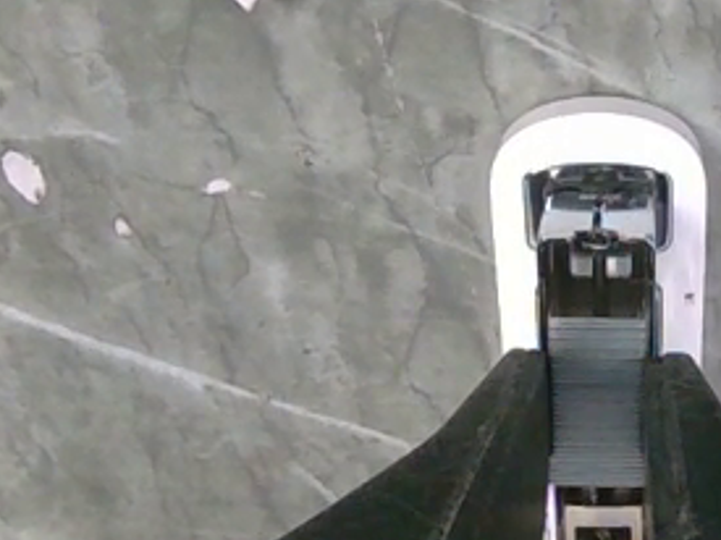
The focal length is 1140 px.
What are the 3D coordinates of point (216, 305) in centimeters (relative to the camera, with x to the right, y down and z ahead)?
(-2.1, 0.5, 18.9)

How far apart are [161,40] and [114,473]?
84mm

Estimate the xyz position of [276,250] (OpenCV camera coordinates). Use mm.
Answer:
(-12, -3, 180)

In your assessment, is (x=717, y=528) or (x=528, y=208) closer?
(x=717, y=528)

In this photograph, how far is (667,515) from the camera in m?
0.086

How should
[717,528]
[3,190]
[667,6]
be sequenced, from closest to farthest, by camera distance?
[717,528] → [667,6] → [3,190]

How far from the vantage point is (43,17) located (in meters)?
0.168

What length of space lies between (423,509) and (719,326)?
0.092 meters

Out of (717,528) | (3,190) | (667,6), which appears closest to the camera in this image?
(717,528)

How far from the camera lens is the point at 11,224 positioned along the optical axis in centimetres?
18.8

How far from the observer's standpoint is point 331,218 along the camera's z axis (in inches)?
6.89

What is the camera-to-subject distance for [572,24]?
0.490ft

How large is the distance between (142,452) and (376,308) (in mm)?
53

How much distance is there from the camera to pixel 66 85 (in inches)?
6.80

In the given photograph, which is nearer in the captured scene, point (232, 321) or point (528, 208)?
point (528, 208)

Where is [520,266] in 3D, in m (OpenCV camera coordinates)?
(0.023, -0.001, 0.161)

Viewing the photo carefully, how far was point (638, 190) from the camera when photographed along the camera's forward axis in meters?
0.144

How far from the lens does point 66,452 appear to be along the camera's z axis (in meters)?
0.213

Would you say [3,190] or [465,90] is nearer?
[465,90]

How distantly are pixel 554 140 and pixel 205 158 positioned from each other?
5.2 cm

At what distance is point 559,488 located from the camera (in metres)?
0.148

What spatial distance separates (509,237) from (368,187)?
0.074 ft

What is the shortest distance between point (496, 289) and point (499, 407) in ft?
0.185
